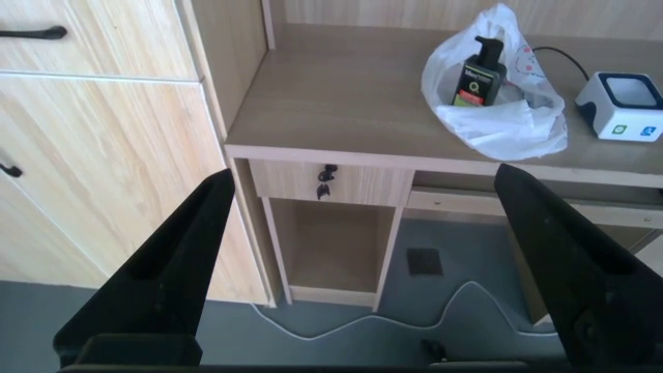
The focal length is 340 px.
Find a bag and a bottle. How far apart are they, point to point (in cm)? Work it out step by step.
Bag: pixel (514, 130), depth ≈ 48.0 cm
Bottle: pixel (484, 72), depth ≈ 52.5 cm
Offset in the image plane ≈ 10.1 cm
Depth offset = 52.5 − 48.0 = 4.5 cm
Total distance = √(offset in the image plane² + depth offset²) = √(10.1² + 4.5²) = 11.1 cm
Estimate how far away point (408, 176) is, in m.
0.576
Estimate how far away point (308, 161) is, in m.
0.542
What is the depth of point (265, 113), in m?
0.586
